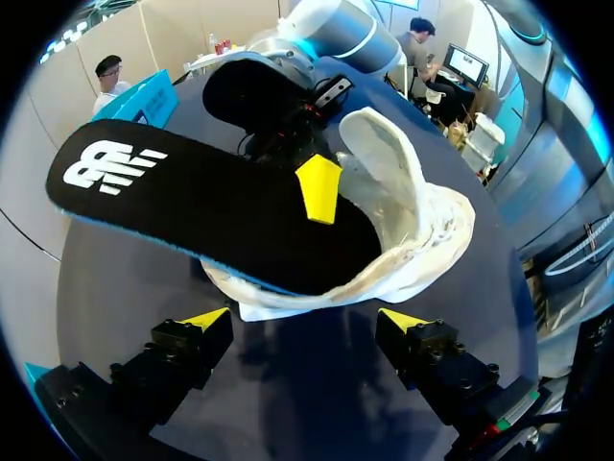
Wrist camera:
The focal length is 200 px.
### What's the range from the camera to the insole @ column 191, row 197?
Approx. 7.7 cm

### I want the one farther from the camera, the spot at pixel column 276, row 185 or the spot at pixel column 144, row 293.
The spot at pixel column 144, row 293

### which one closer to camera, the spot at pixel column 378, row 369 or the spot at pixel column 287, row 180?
The spot at pixel column 287, row 180

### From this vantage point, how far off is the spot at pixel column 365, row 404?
Approx. 14.3 cm

